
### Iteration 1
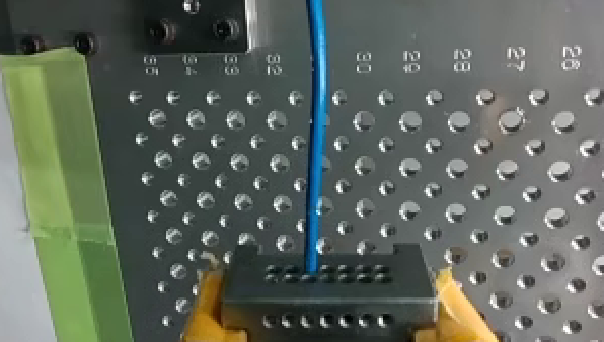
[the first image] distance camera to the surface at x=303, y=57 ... 26.4 cm.

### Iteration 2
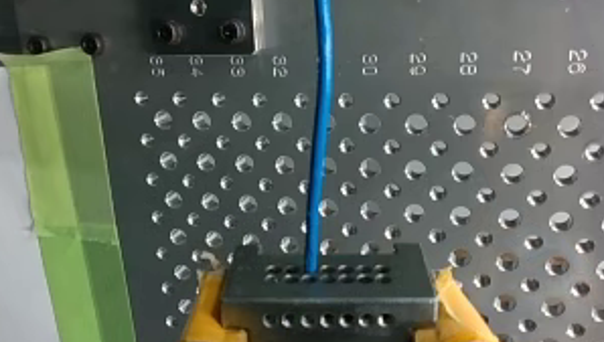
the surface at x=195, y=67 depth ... 28.2 cm.
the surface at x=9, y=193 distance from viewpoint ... 33.6 cm.
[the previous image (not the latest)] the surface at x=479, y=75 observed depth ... 24.5 cm.

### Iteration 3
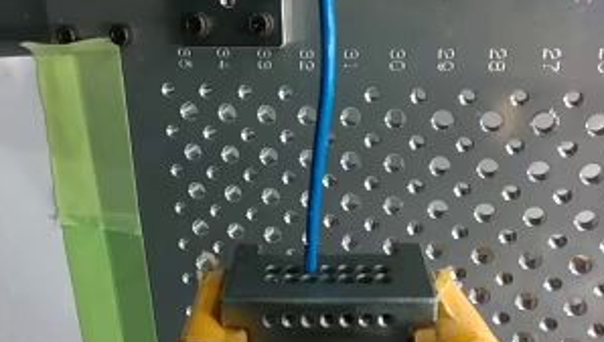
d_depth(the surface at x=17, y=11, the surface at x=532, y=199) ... 6.6 cm.
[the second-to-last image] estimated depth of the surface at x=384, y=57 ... 25.5 cm.
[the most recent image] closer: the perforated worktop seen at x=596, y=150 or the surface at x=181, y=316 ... The perforated worktop seen at x=596, y=150.
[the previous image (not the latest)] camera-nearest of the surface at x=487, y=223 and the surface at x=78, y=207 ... The surface at x=487, y=223.
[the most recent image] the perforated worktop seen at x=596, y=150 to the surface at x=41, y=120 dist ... 26.8 cm.
